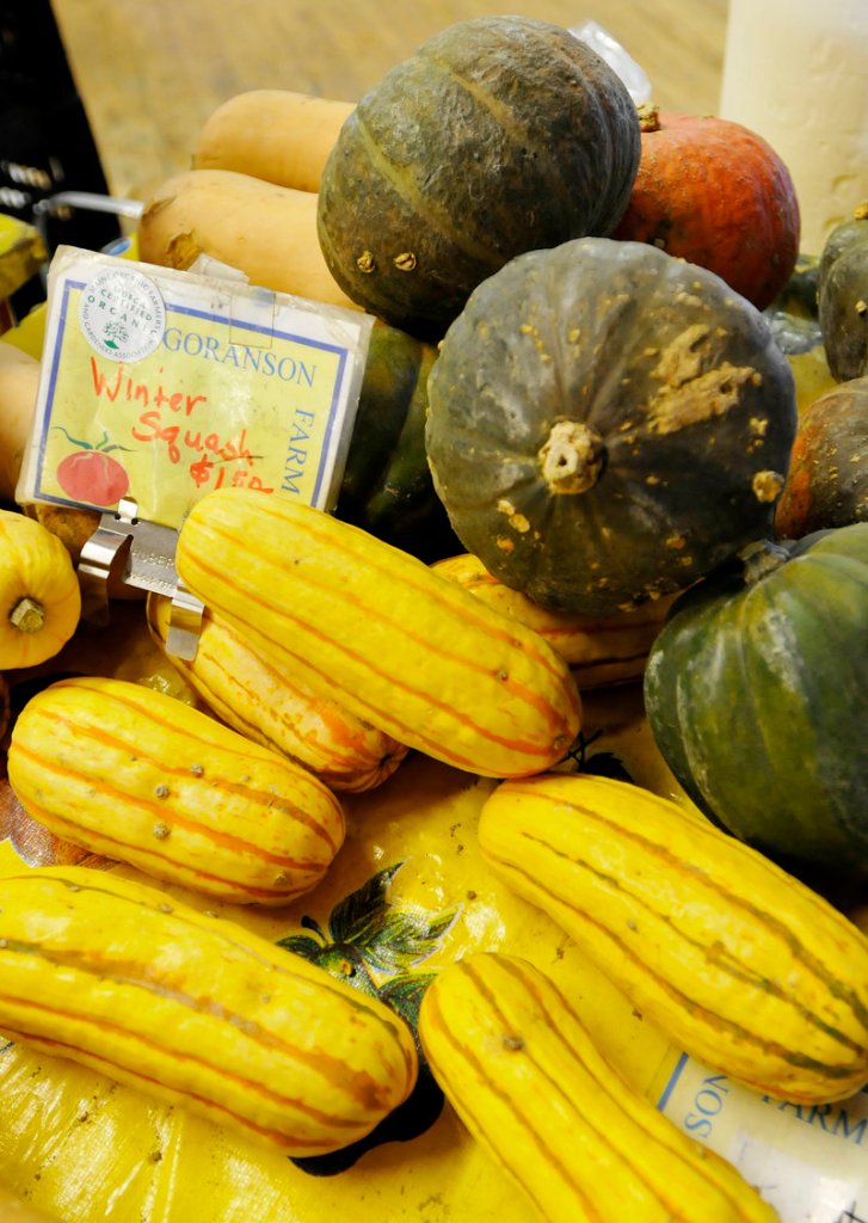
Which is farther out, the dark green squash at pixel (x=607, y=424) or the metal sign clip at pixel (x=139, y=570)? Answer: the metal sign clip
What's the range from the camera to the yellow striped squash at pixel (x=381, y=631)? Answer: 616 millimetres
Please tell me whether the surface at (x=636, y=913) or the orange pumpkin at pixel (x=715, y=202) is farther from the camera. Answer: the orange pumpkin at pixel (x=715, y=202)
Distance of the price tag label at pixel (x=188, y=389) from the lens? Answer: 708 millimetres
Which has the larger depth value, the surface at (x=357, y=386) or the surface at (x=816, y=919)? Answer: the surface at (x=357, y=386)
Judge whether the surface at (x=251, y=874) lies more than 300 millimetres away from the camera. Answer: yes
